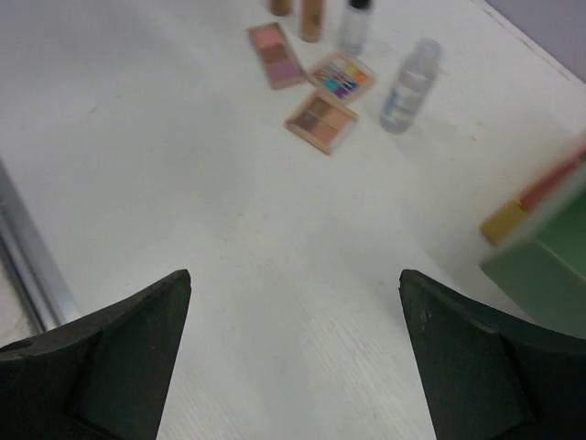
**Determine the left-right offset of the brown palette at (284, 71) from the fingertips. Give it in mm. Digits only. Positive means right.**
-12

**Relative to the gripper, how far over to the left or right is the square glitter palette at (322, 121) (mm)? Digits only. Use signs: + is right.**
36

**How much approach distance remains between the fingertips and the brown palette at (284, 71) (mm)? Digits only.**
383

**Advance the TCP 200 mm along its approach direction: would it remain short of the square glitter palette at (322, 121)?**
yes

